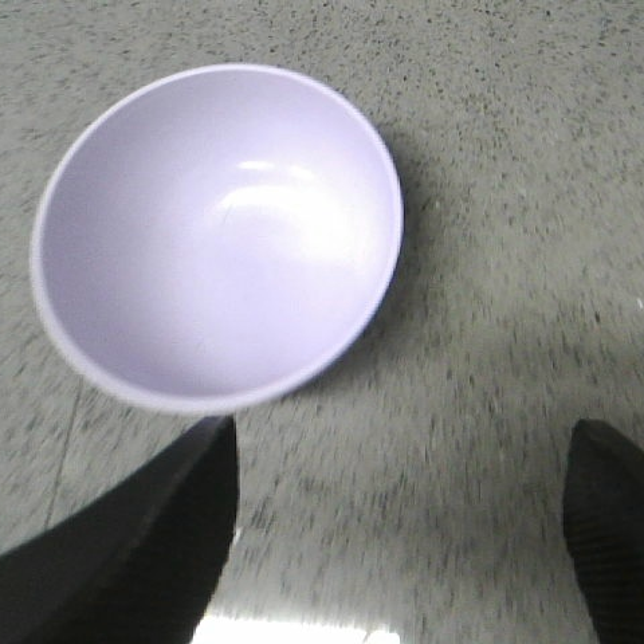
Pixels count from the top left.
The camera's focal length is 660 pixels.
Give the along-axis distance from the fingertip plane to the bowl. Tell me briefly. Something like 18.5 cm.
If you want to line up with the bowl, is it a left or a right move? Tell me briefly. Should be left.
